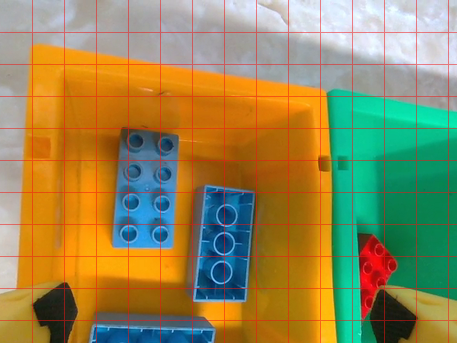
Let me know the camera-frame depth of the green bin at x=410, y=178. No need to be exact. It's about 22 centimetres away.
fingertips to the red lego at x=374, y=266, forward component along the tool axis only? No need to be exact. The red lego at x=374, y=266: 10 centimetres.
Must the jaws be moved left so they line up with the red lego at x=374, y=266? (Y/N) N
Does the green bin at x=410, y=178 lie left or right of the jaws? Right!
